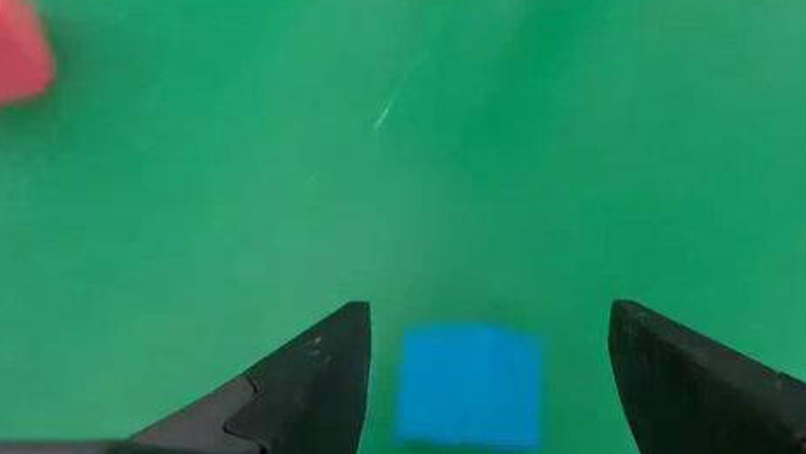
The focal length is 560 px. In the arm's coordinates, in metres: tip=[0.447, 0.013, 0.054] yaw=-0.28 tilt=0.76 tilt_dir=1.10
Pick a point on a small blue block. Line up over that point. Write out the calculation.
Small blue block: pixel (470, 385)
Where the gripper would land: (456, 364)
Offset right in the picture ≈ 0.004 m
Offset up in the picture ≈ -0.005 m
Picture right, in the arm's axes = (cos(yaw), sin(yaw)) = (cos(-0.28), sin(-0.28)) = (0.961, -0.276)
Picture up, in the arm's axes = (-sin(yaw), cos(yaw)) = (0.276, 0.961)
Move = offset right · picture right + offset up · picture up = 0.004 · (0.961, -0.276) + (-0.005) · (0.276, 0.961) = (0.002, -0.006) m
New position = tip + move = (0.447, 0.013) + (0.002, -0.006) = (0.449, 0.007) m
Distance to move = √(0.002² + (-0.006)²) = 0.006 m
Lined up before moving (within 0.02 m)? 0.006 < 0.02, so yes
